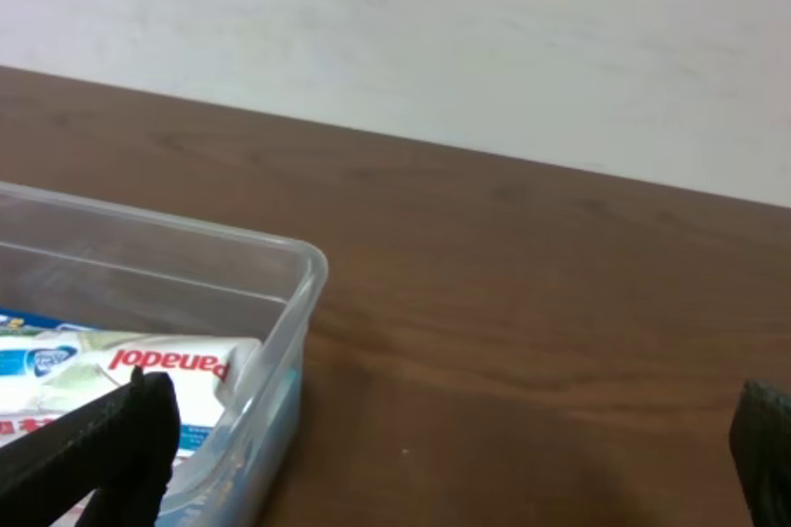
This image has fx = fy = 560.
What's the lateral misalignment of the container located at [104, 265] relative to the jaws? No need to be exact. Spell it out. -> left: one hundred seventy-five millimetres
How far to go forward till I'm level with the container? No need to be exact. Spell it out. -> one hundred sixty-eight millimetres
